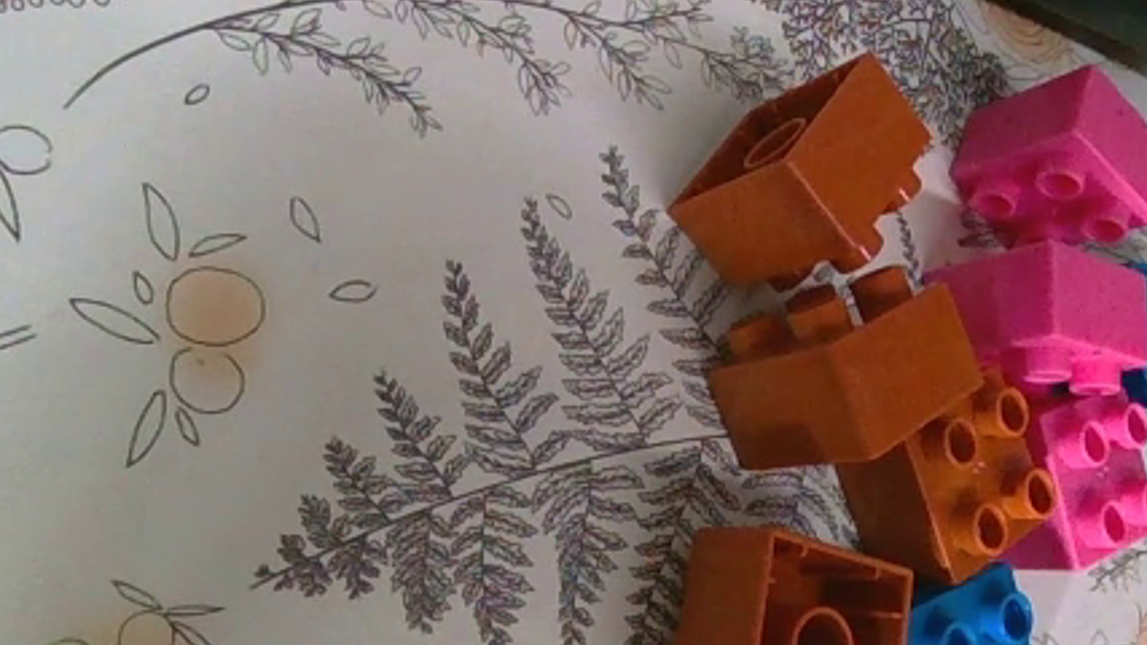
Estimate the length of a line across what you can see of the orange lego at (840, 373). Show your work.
True size ≈ 4.2 cm
Opposite edges: (724, 418), (960, 328)
Apparent size = √((960 - 724)² + (418 - 328)²) = 253 px
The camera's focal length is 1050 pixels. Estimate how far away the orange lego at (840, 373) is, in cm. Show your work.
Distance from the camera = focal length × true size / apparent size = 1050 × 4.2 / 253 = 17.4 cm
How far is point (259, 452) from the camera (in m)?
0.14
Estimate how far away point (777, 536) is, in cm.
15.7
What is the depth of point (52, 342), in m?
0.13
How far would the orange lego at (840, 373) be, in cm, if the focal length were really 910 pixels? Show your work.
Distance from the camera = focal length × true size / apparent size = 910 × 4.2 / 253 = 15.1 cm
